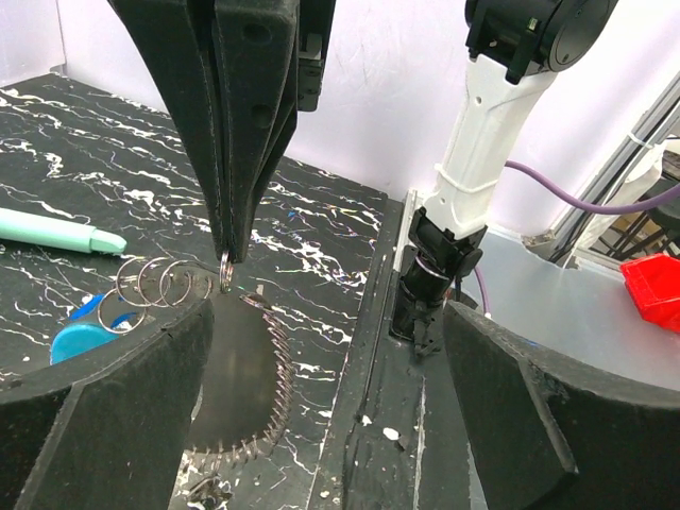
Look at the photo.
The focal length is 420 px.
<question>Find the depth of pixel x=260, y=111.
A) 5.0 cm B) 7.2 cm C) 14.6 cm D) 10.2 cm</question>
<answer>C</answer>
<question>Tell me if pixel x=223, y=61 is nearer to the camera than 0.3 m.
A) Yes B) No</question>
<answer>A</answer>
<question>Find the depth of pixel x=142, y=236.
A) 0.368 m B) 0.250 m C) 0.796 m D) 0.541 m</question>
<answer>D</answer>
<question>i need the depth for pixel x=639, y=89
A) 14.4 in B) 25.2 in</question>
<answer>B</answer>
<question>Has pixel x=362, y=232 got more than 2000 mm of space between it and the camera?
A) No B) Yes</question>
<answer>A</answer>
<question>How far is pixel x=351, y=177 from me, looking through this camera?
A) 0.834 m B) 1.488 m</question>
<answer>A</answer>
